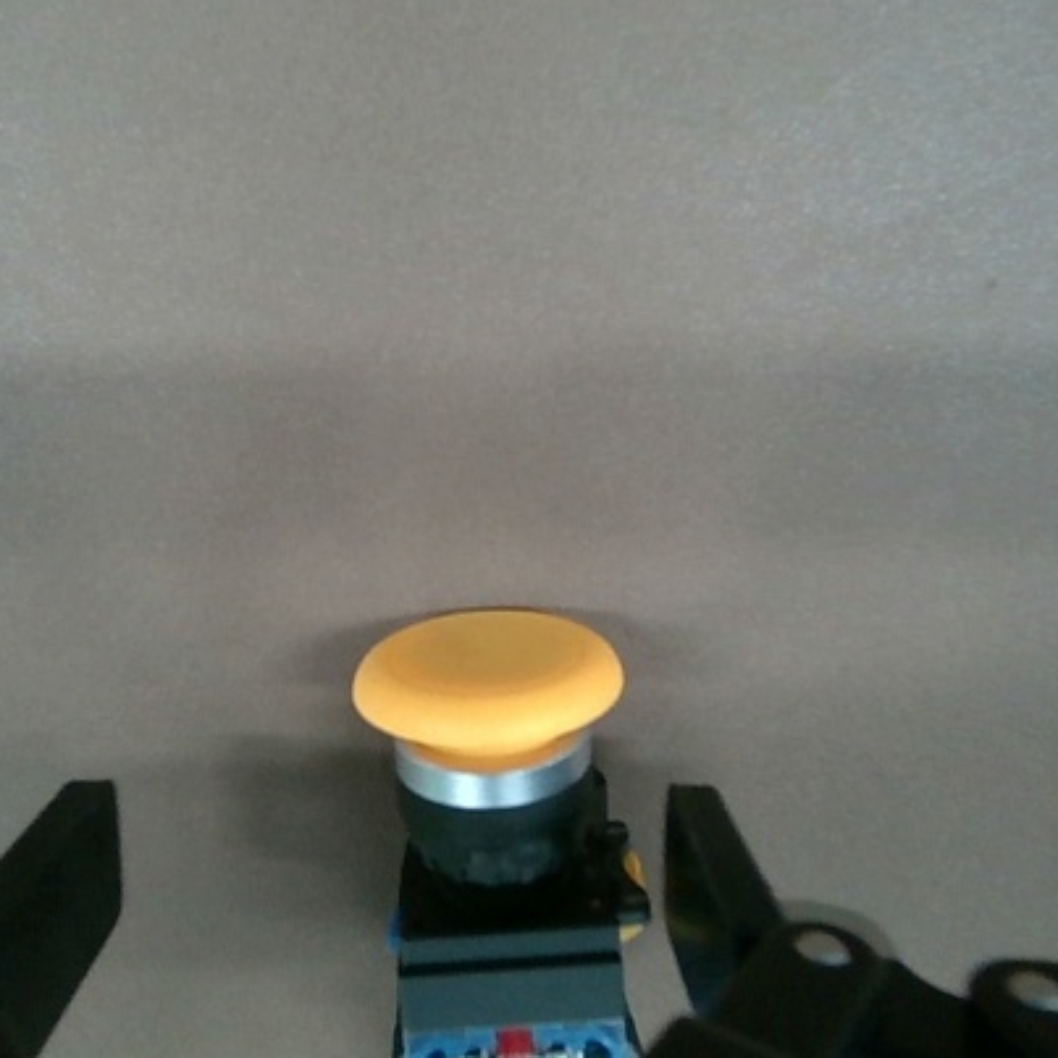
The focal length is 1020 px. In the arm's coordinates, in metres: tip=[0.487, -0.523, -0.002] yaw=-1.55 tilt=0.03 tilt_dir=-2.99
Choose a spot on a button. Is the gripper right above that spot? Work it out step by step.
Button: at (494, 809)
Going straight down, the gripper lands at: (390, 849)
Error right in the image ≈ 0.016 m
Error up in the image ≈ 0.017 m
Image right, in the arm's axes = (cos(yaw), sin(yaw)) = (cos(-1.55), sin(-1.55)) = (0.021, -1.000)
Image up, in the arm's axes = (-sin(yaw), cos(yaw)) = (1.000, 0.021)
Move = error right × image right + error up × image up = 0.016 × (0.021, -1.000) + 0.017 × (1.000, 0.021) = (0.017, -0.016) m
Target = tip + move = (0.487, -0.523) + (0.017, -0.016) = (0.504, -0.539) m
Distance to move = √(0.017² + (-0.016)²) = 0.023 m
Lined up (within 0.02 m)? 0.023 ≥ 0.02, so no
